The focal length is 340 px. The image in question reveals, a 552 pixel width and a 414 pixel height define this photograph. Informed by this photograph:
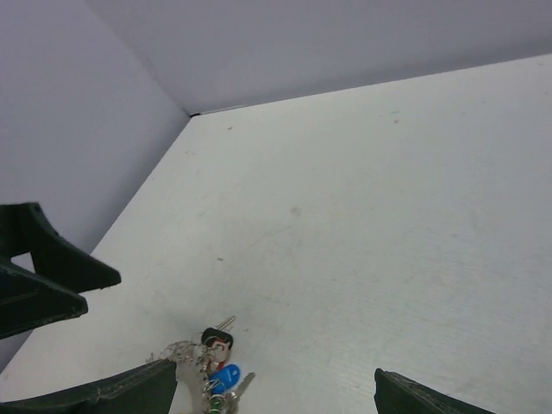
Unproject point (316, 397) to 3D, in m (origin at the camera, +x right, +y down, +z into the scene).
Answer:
(0.037, 0.167, 0.293)

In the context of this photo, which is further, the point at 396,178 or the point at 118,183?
the point at 118,183

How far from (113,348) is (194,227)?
211mm

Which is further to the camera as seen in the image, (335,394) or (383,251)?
(383,251)

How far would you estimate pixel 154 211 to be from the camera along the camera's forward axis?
65.7 centimetres

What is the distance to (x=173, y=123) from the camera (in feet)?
2.87

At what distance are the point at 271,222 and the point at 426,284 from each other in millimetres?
215

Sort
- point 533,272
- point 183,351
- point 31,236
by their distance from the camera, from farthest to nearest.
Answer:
point 183,351 → point 31,236 → point 533,272

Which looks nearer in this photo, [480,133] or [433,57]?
[480,133]

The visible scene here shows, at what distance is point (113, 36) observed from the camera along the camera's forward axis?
2.453 feet

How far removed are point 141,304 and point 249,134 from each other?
0.34 metres

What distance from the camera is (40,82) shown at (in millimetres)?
660

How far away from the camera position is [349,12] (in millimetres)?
490

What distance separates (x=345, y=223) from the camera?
1.261 feet

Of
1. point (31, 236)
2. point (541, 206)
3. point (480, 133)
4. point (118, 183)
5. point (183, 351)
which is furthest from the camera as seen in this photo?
point (118, 183)

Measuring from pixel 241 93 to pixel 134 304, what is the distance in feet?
1.60

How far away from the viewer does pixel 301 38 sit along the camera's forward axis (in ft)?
1.86

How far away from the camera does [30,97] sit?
2.130ft

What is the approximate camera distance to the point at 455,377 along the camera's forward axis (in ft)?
0.81

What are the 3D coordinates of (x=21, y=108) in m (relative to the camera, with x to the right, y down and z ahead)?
(-0.483, -0.186, 0.641)

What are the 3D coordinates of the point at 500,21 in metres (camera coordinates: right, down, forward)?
(0.279, -0.226, 0.414)

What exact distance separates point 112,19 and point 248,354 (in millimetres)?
745

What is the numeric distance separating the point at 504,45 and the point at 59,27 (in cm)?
78.1
